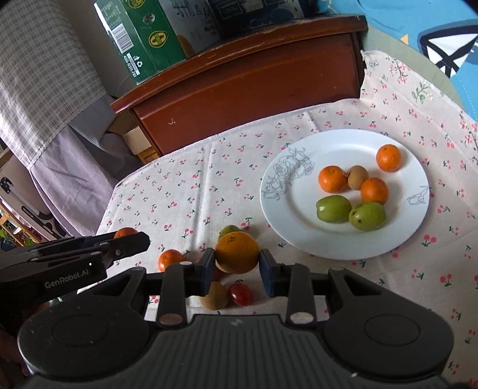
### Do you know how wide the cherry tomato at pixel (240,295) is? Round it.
~2 centimeters

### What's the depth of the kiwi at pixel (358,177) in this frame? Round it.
~21 centimeters

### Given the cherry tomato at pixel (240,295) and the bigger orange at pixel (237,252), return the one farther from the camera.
The cherry tomato

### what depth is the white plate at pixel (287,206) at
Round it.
~24 centimeters

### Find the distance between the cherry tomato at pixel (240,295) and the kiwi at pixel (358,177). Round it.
~17 centimeters

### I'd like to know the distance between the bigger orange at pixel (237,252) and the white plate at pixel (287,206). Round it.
~12 centimeters

